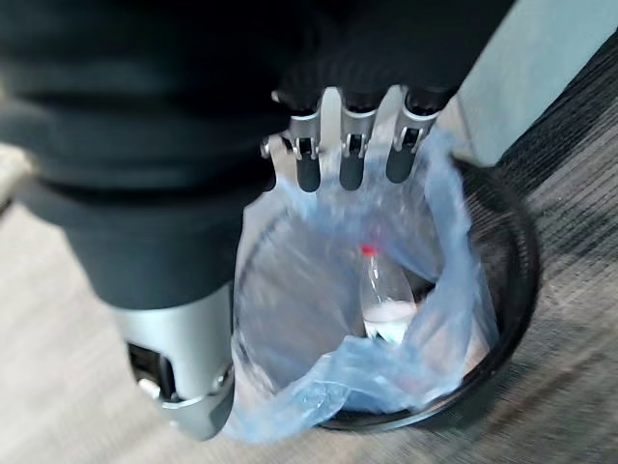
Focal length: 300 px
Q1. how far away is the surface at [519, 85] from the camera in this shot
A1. 32.1 centimeters

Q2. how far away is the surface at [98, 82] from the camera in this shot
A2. 6.2 centimeters

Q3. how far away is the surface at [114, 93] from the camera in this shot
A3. 6.4 centimeters

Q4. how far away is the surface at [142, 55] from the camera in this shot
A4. 6.1 centimeters

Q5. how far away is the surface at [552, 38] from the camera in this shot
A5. 31.5 centimeters

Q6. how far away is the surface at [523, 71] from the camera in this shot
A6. 31.3 centimeters

